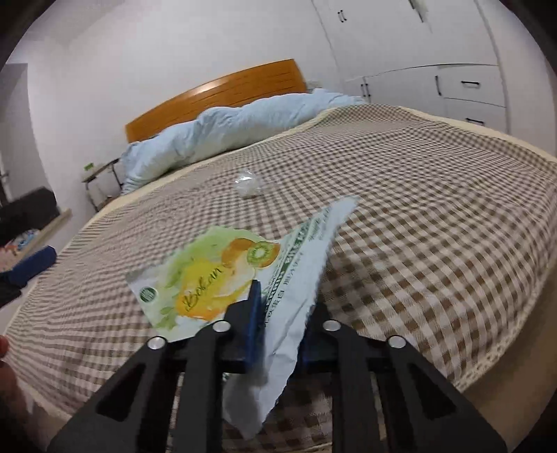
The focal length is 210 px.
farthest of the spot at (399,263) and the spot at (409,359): the spot at (399,263)
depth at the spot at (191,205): 419 millimetres
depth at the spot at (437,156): 297 millimetres
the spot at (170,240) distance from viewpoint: 301 millimetres
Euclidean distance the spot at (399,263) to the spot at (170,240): 301 millimetres
